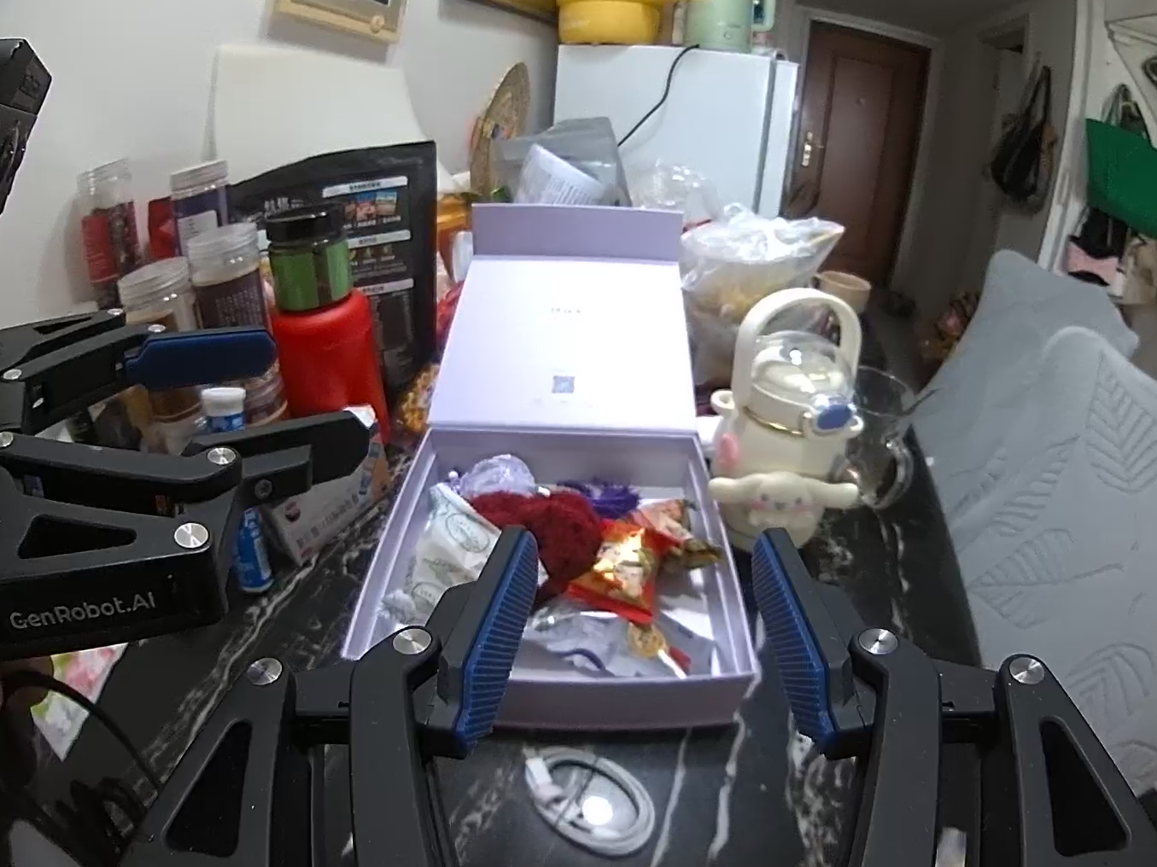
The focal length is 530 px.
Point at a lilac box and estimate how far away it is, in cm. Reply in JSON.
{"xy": [568, 350], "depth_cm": 46.4}
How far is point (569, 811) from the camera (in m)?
0.204
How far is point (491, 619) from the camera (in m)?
0.086
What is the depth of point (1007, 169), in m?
1.619
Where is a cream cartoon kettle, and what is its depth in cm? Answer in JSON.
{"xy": [785, 427], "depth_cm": 33.0}
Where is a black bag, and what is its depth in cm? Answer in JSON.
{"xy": [1019, 169], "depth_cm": 157.0}
